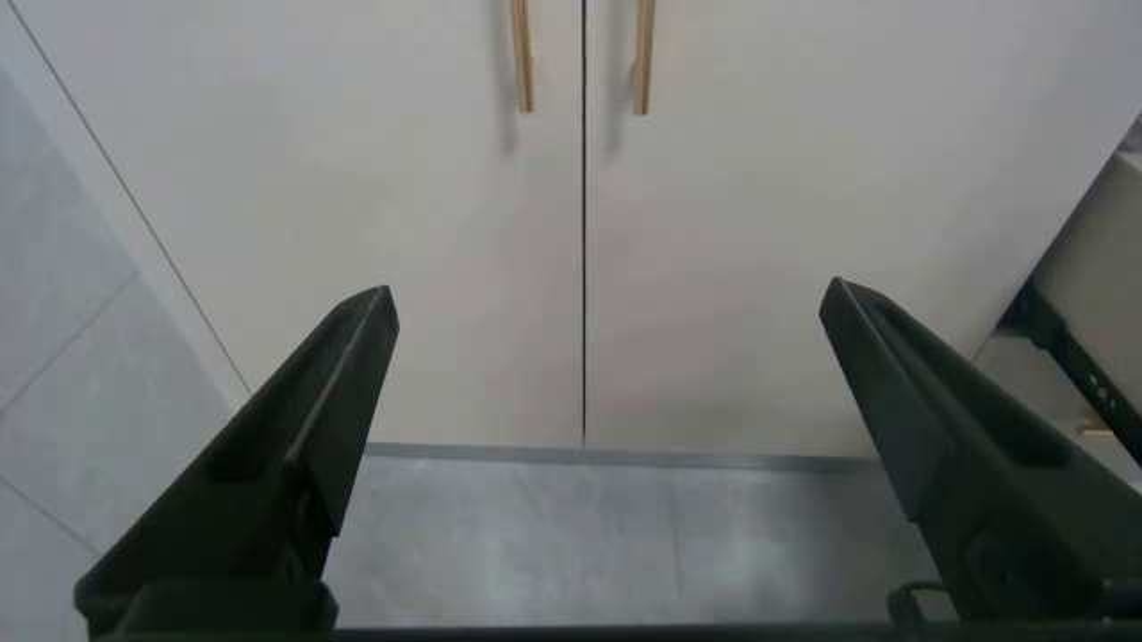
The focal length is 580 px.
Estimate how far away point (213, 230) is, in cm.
51.5
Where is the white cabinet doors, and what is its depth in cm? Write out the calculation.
Pixel: (768, 232)
Edge pixels: (587, 228), (1059, 228)
Span in pixels = 1059 − 587 = 472 px
Physical span ≈ 39.9 cm
Depth = focal length × physical span / span in pixels = 580 × 39.9 / 472 = 49.0 cm
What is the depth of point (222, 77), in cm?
42.3
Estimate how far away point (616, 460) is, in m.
0.817
